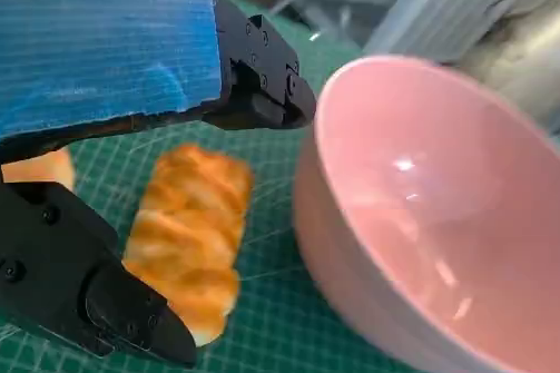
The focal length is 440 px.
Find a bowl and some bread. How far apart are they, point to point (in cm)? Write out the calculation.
Bowl: at (451, 229), depth ~ 31.7 cm
Bread: at (189, 234), depth ~ 21.4 cm
Offset across the image ~ 18.3 cm
Depth offset = 31.7 - 21.4 = 10.3 cm
Straight-line distance = sqrt(offset across the image**2 + depth offset**2) = sqrt(18.3**2 + 10.3**2) = 21.0 cm
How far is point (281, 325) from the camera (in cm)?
25.3
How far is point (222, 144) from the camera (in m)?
0.320
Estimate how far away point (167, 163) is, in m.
0.242
